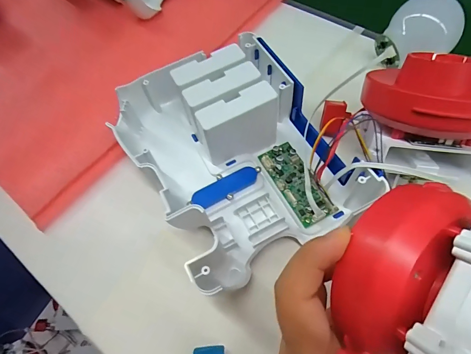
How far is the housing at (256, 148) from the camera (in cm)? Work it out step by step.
Endpoints: (120, 85), (246, 285)
Physical span ≈ 18.1 cm
Span in the image = √((246 − 120)² + (285 − 85)²) = 236 px
Focal length ≈ 300 px
Depth = focal length × physical span / span in the image = 300 × 18.1 / 236 = 23.0 cm
